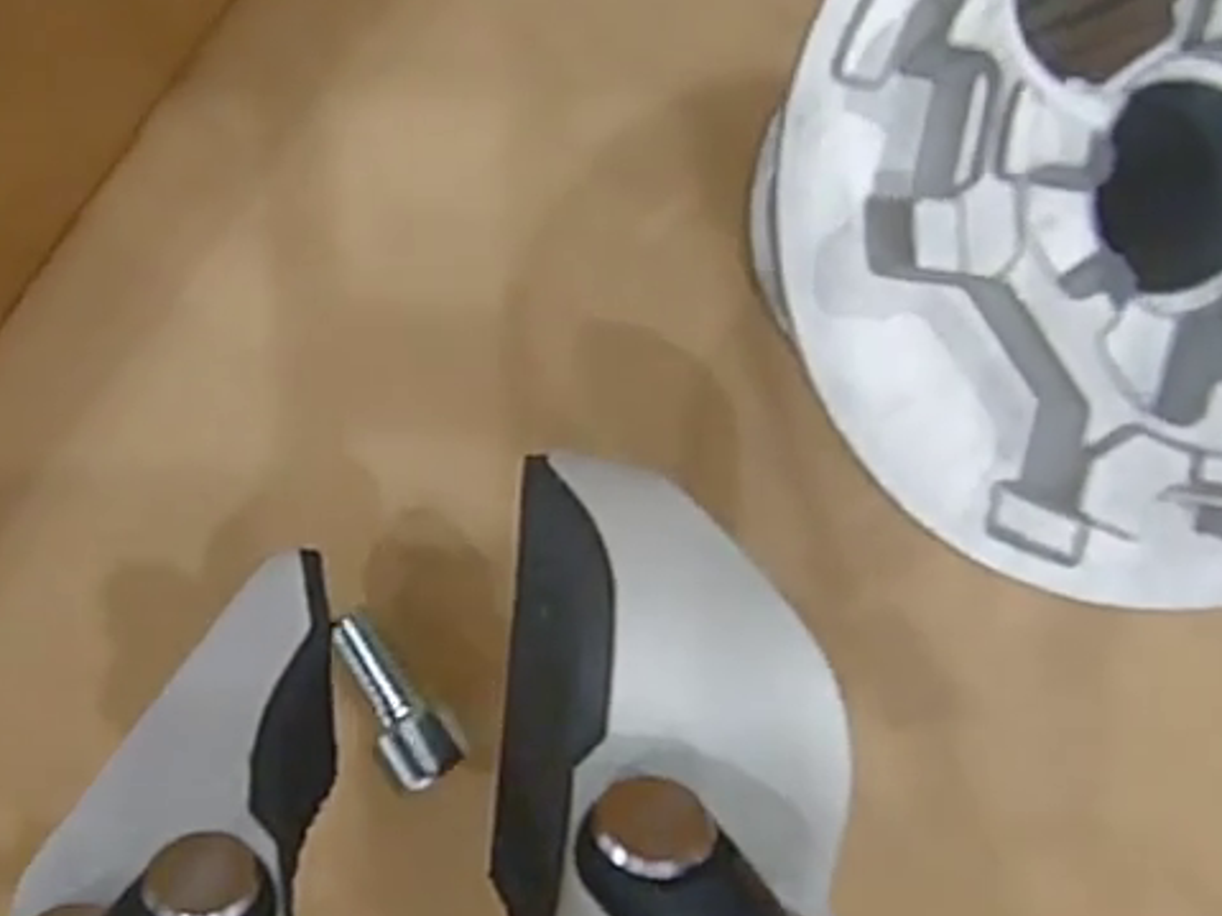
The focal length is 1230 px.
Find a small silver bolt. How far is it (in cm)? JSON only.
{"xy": [394, 708], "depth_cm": 14.7}
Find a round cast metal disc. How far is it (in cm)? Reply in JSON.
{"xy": [1215, 144], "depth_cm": 8.2}
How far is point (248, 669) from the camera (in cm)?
10.7
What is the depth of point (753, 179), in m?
0.133
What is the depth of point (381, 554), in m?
0.150
